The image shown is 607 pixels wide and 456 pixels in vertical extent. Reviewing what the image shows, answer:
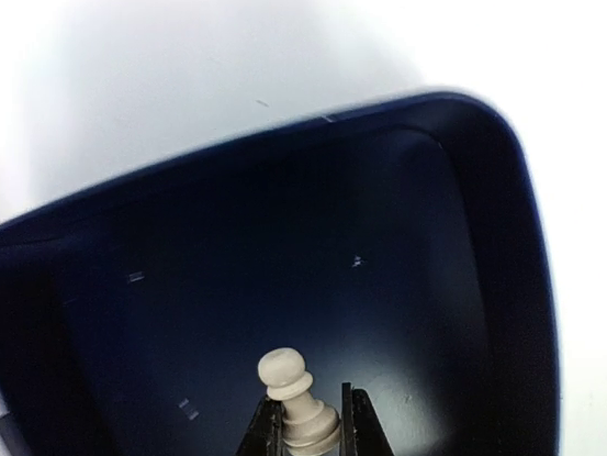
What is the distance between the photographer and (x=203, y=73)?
15.9 cm

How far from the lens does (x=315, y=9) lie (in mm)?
154

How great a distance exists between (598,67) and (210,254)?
0.716 ft

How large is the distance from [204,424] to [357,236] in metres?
0.115

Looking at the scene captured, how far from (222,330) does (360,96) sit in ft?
0.386

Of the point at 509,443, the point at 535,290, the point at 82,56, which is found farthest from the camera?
the point at 82,56

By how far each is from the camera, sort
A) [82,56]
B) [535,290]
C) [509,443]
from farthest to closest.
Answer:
[82,56] > [509,443] > [535,290]

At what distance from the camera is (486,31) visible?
149 millimetres

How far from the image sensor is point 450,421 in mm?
152

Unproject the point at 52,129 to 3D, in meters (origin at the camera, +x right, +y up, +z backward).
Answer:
(-0.134, 0.051, -0.165)

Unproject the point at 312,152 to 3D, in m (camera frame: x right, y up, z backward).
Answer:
(0.004, 0.031, -0.154)

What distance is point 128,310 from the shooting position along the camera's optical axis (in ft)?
0.530

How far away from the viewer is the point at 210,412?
0.526ft

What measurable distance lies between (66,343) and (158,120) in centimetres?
11.5

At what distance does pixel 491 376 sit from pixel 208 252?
0.138 metres

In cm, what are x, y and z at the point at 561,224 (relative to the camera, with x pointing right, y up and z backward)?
(12.1, 0.1, -14.9)

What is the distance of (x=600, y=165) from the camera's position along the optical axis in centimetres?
14.6

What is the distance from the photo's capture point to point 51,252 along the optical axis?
151mm

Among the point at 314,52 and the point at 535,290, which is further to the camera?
the point at 314,52

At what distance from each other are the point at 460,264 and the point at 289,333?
7.8 cm

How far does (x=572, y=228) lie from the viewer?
148 millimetres

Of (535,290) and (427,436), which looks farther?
(427,436)
